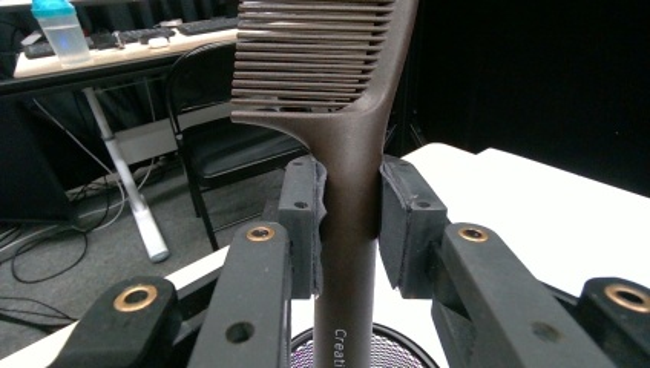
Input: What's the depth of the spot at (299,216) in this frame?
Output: 7.8 centimetres
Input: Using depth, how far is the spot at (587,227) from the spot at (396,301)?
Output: 24.2 centimetres
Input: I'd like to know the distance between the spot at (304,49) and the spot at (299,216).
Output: 5.3 centimetres
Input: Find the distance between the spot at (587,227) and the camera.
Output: 36.3 centimetres
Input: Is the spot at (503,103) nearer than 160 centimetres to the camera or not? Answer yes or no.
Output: yes
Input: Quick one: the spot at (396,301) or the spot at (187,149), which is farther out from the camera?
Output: the spot at (187,149)
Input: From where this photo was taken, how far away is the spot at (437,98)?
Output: 140.8 centimetres
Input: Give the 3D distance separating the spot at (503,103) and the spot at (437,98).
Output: 30.4 centimetres
